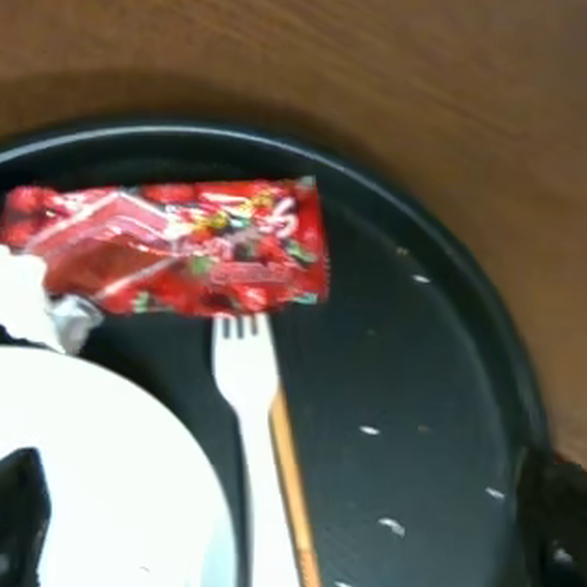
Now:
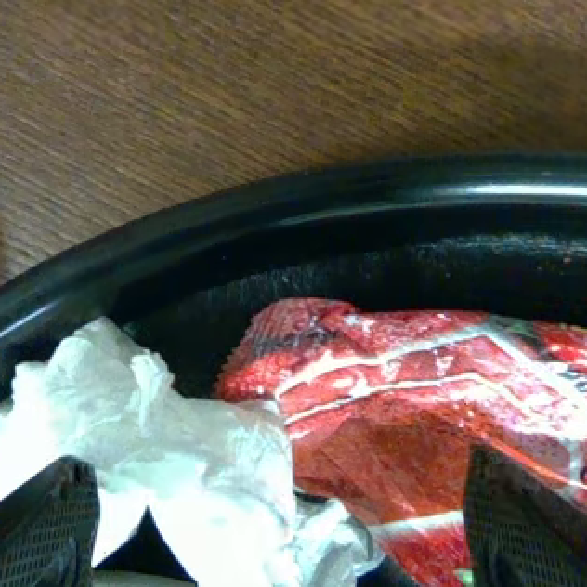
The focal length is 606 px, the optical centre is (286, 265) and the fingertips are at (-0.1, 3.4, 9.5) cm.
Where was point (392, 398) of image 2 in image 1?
[87, 239]
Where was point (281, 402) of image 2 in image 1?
[32, 251]
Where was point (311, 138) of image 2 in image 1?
[20, 121]
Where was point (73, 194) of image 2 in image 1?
out of view
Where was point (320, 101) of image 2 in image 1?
[24, 104]
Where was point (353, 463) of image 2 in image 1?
[75, 273]
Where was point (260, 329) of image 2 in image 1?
[9, 211]
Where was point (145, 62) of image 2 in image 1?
out of view
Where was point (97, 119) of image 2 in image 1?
out of view
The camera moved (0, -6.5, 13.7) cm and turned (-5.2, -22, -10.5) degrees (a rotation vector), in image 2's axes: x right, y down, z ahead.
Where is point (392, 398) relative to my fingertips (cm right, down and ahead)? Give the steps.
Match in image 1: (87, 239)
Lens distortion: small
Corrected for the turn = (87, 239) rotated by (5.2, 22, 10.5) degrees = (337, 172)
Shift in y = 172 - 398 = -226 px
Pixels from centre = 172 - 265 = -93 px
Depth = (focal length × move down - pixels from centre × move ahead) / shift = (606 × (-6.5) - (-93) × 13.7) / (-226) = (-3939 - (-1274.1)) / (-226) = -2664.9 / (-226) = 11.8 cm
Right of the camera = (x - centre x) × depth / focal length = (392 - 286) × 11.8 / 606 = 2.1 cm
Down from the camera = (y - centre y) × depth / focal length = (398 - 265) × 11.8 / 606 = 2.6 cm
Offset = (right, down, depth) - fingertips = (2.1, 2.6, 11.8) - (-0.1, 3.4, 9.5) = (2.2, -0.8, 2.3) cm
Would the fingertips close on that exact spot? no
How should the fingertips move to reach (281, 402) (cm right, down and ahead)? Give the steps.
Match in image 1: (32, 251)
Lens distortion: small
Corrected for the turn = (32, 251) rotated by (5.2, 22, 10.5) degrees = (287, 176)
Shift in y = 176 - 402 = -226 px
Pixels from centre = 176 - 265 = -89 px
Depth = (focal length × move down - pixels from centre × move ahead) / shift = (606 × (-6.5) - (-89) × 13.7) / (-226) = (-3939 - (-1219.3)) / (-226) = -2719.7 / (-226) = 12.0 cm
Right of the camera = (x - centre x) × depth / focal length = (281 - 286) × 12.0 / 606 = -0.1 cm
Down from the camera = (y - centre y) × depth / focal length = (402 - 265) × 12.0 / 606 = 2.7 cm
Offset = (right, down, depth) - fingertips = (-0.1, 2.7, 12.0) - (-0.1, 3.4, 9.5) = (0.0, -0.7, 2.5) cm
Would the fingertips close on that exact spot? no
